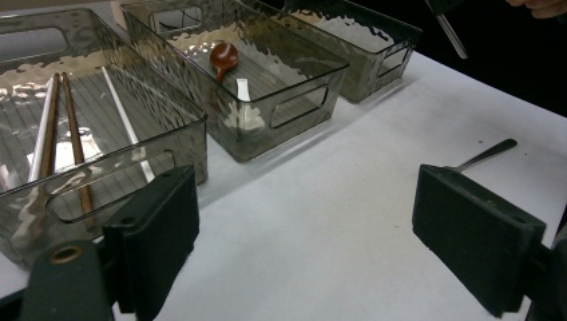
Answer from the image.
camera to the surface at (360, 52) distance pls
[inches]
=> 14.4 inches
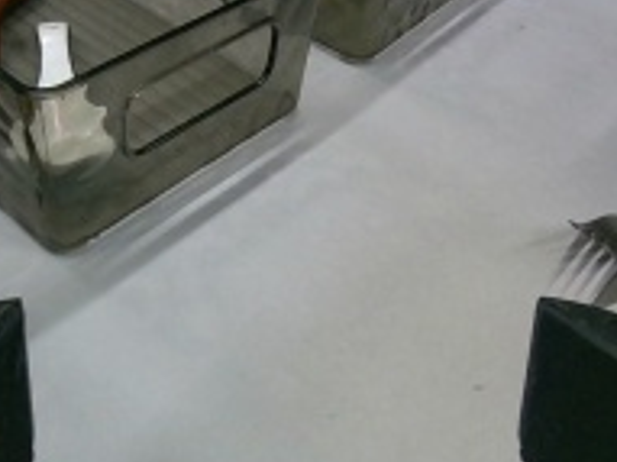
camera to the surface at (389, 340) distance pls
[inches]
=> 10.5 inches
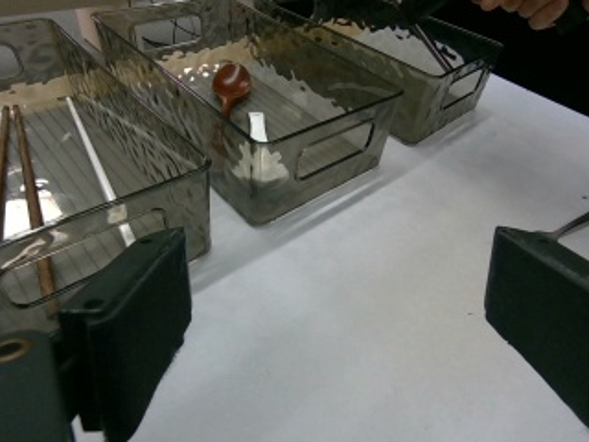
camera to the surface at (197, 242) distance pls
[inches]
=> 10.5 inches
